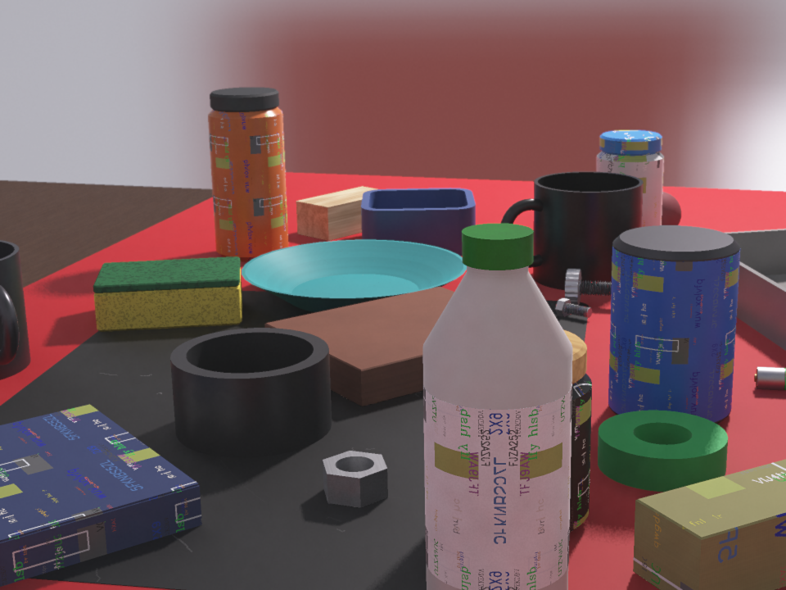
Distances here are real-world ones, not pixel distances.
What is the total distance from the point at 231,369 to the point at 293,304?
0.212 metres

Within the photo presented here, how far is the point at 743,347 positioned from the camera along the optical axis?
902 millimetres

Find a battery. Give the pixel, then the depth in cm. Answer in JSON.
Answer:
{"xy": [770, 378], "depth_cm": 81.2}

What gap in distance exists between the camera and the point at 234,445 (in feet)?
2.392

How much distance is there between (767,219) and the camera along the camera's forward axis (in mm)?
1282

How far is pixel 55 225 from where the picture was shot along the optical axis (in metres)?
5.294

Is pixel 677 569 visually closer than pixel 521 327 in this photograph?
No

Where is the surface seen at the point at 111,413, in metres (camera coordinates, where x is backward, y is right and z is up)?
(-0.802, -0.177, -0.074)

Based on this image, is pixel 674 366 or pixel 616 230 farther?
pixel 616 230

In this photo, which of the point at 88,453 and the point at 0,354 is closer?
the point at 88,453

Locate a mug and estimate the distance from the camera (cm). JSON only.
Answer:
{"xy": [579, 223], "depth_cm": 102.9}

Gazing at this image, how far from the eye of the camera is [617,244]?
0.753 m

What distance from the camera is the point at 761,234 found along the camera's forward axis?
1.059 metres

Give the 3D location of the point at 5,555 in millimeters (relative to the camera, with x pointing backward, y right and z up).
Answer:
(-590, -179, -120)

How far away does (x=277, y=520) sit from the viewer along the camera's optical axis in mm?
652

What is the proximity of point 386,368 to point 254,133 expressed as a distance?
386 mm

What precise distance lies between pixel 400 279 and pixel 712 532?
553 mm

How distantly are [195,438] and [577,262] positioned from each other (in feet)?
1.360

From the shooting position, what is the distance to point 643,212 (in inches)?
45.28
